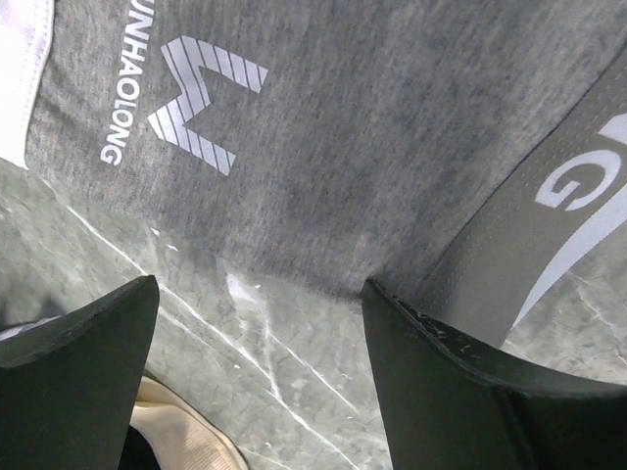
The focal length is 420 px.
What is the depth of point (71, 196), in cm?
16.0
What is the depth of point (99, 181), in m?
0.145
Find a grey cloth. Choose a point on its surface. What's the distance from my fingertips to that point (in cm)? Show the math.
Where the fingertips would meet: pixel (259, 287), depth ≈ 14.9 cm
Grey cloth: pixel (417, 90), depth ≈ 11.0 cm
Forward = object depth - fingertip depth = 11.0 - 14.9 = -3.9 cm
Right of the fingertips ≈ 4.3 cm
Down from the fingertips ≈ -5.6 cm
Distance = √(forward² + right² + down²) = √((-3.9)² + 4.3² + (-5.6)²) = 8.1 cm
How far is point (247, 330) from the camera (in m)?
0.179
